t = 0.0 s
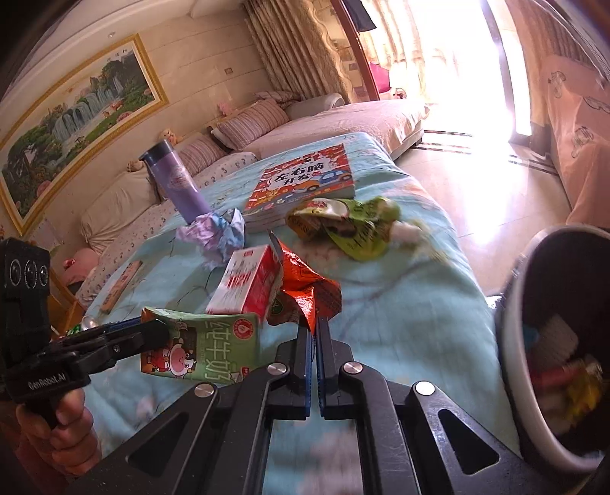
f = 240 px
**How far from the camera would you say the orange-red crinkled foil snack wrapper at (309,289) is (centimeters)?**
12.7 cm

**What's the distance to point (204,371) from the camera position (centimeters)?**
12.7 cm

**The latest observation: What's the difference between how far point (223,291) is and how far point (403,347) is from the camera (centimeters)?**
7.2 cm

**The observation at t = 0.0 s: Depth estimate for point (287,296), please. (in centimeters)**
12.4 cm

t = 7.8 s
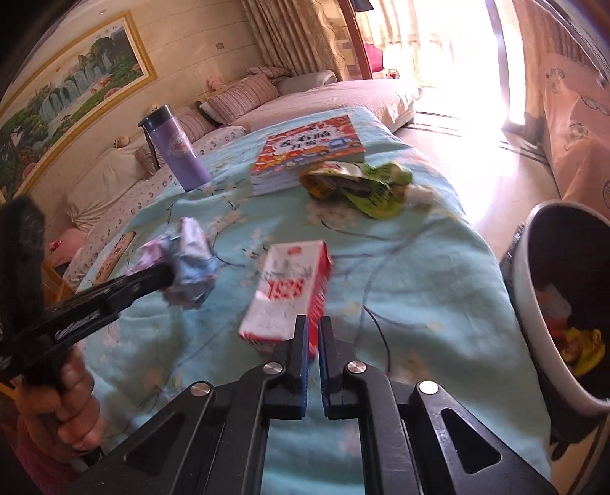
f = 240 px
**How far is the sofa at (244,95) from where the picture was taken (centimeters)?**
171.5 cm

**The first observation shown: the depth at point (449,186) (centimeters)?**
110.4 cm

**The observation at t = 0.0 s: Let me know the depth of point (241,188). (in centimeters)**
51.3 cm

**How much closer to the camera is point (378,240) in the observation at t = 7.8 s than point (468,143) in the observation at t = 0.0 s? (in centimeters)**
121.5 cm

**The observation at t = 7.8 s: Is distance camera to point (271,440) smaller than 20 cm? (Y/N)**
Y

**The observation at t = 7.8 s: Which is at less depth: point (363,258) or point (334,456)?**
point (334,456)

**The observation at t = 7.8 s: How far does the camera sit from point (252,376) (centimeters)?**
7.4 cm

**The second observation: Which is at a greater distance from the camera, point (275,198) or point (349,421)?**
point (275,198)

